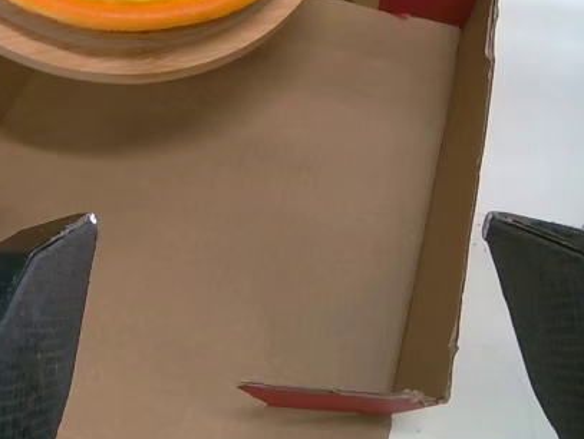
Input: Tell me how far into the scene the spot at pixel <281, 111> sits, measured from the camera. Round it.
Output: 11 inches
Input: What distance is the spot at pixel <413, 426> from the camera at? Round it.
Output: 8 inches
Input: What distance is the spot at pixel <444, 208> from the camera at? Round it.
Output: 9 inches
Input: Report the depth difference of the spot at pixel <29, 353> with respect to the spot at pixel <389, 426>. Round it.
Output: -6 inches
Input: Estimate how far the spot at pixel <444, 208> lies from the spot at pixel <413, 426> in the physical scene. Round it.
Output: 3 inches
